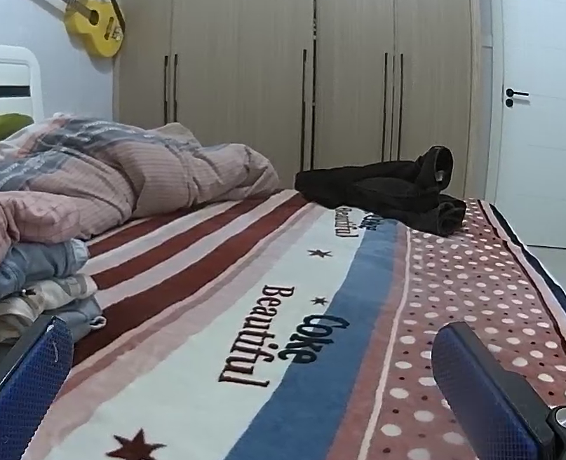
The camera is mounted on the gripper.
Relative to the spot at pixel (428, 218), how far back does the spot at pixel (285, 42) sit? 111.6 cm
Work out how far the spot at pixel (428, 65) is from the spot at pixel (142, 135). 153.4 cm
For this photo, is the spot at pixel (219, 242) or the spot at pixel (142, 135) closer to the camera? the spot at pixel (219, 242)
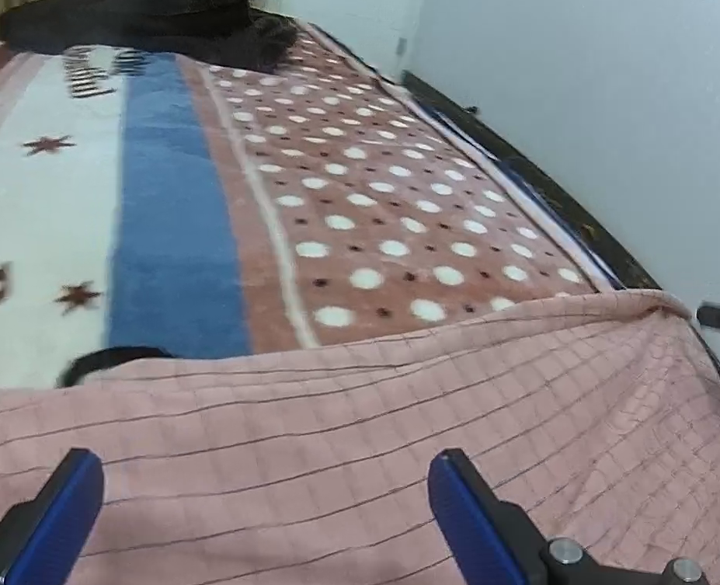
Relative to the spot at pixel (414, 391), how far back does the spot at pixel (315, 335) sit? 4.4 cm
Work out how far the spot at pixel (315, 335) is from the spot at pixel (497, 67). 215.6 cm
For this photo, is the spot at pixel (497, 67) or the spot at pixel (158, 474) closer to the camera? the spot at pixel (158, 474)
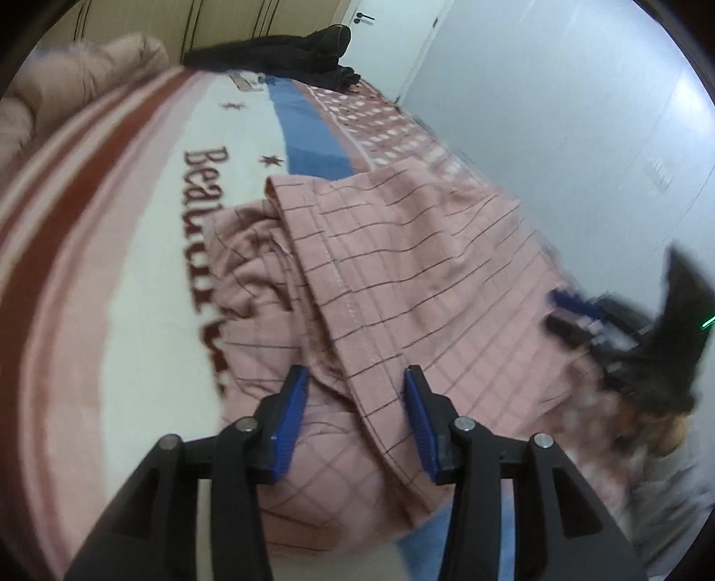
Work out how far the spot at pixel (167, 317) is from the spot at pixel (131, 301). 3.1 cm
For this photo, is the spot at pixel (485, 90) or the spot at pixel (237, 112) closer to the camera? the spot at pixel (237, 112)
